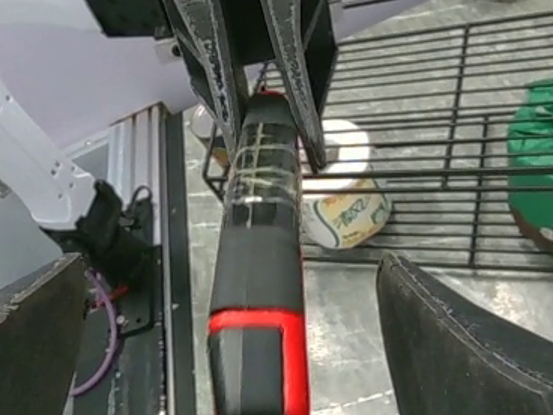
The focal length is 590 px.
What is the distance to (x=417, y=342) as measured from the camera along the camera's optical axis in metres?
0.115

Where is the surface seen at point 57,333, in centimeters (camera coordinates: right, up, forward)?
(-4.7, -2.7, 12.5)

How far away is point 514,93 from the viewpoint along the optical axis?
0.672m

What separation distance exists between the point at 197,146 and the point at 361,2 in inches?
12.07

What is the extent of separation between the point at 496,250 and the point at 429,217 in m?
0.079

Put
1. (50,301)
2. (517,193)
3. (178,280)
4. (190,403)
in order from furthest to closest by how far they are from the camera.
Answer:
(178,280) → (190,403) → (517,193) → (50,301)

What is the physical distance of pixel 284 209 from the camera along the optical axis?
0.422 ft

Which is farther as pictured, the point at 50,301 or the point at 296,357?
the point at 50,301

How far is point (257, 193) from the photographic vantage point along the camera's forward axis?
0.433 feet

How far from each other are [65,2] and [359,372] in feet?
1.344

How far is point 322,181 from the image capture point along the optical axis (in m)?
0.567

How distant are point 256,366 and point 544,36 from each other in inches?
28.43

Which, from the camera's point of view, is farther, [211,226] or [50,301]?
[211,226]

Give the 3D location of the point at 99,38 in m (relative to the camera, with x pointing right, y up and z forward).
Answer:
(-0.256, 0.245, 0.836)

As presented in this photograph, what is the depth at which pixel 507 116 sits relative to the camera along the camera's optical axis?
0.657 meters

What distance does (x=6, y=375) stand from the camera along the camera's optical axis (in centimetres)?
10.0

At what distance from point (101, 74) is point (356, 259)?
50.2cm

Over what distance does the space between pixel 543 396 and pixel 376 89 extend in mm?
731

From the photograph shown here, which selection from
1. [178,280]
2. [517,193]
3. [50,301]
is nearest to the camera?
[50,301]

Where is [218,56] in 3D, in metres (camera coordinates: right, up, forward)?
(-0.018, 0.048, 0.184)

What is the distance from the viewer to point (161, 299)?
0.716 m

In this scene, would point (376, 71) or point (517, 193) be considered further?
point (376, 71)

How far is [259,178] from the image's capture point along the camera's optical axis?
0.138 metres
